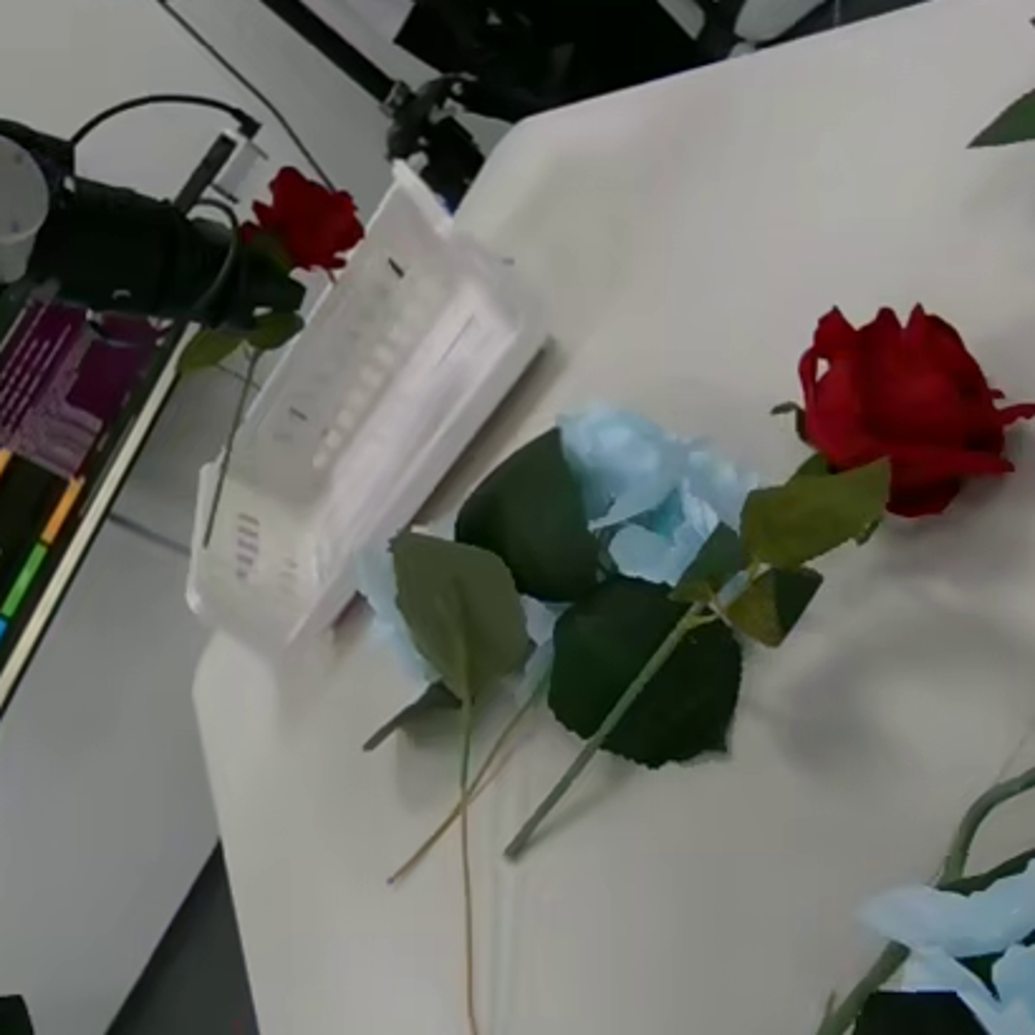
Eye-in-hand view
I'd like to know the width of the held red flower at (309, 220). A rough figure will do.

around 7 cm

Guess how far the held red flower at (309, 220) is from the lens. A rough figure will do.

around 74 cm

